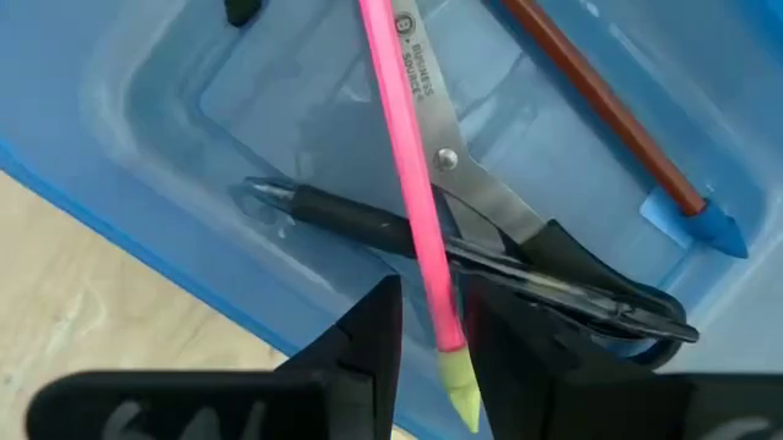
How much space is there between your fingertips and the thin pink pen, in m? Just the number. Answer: 0.025
